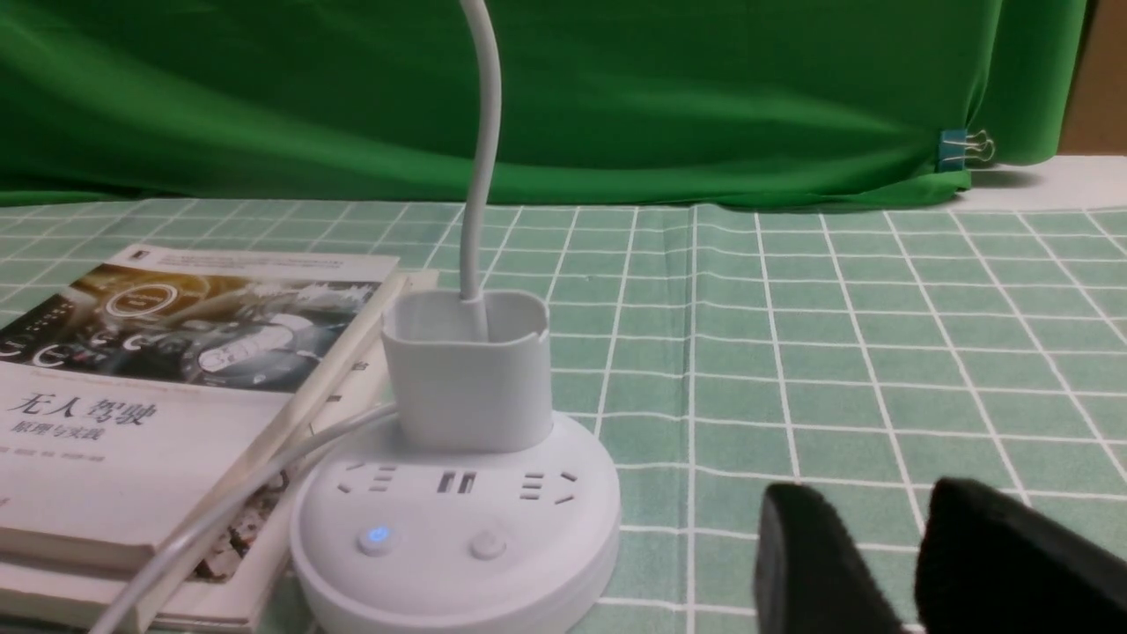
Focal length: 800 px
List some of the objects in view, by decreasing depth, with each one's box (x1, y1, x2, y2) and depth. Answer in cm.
1. green cloth: [0, 0, 1085, 208], 63.3 cm
2. black binder clip: [938, 129, 996, 172], 63.0 cm
3. green cloth: [0, 200, 1127, 634], 46.4 cm
4. book: [0, 245, 403, 575], 38.7 cm
5. book: [0, 271, 438, 634], 32.4 cm
6. white power adapter: [90, 0, 621, 634], 32.2 cm
7. white round power strip: [291, 413, 621, 634], 30.5 cm

